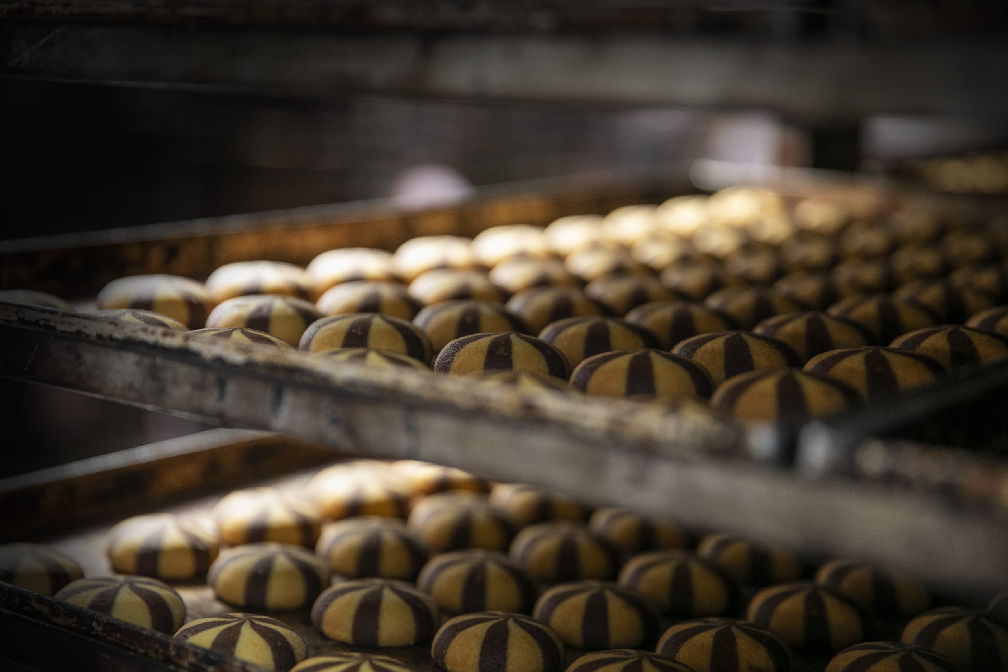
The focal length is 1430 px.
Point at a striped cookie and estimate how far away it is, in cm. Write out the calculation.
Position in the image: (129, 600)
Edges: (60, 588), (184, 611)
Span in pixels = √((184 - 60)² + (611 - 588)²) = 126 px
Real span ≈ 5.6 cm
Depth = focal length × real span / span in pixels = 1430 × 5.6 / 126 = 63.6 cm
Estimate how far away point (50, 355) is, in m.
0.549
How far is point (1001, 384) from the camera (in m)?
0.488
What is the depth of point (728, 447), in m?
0.426
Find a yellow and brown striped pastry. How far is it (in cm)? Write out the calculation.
Position in the image: (783, 396)
Edges: (711, 396), (860, 395)
Span in pixels = √((860 - 711)² + (396 - 395)²) = 149 px
Real span ≈ 5.2 cm
Depth = focal length × real span / span in pixels = 1430 × 5.2 / 149 = 49.9 cm
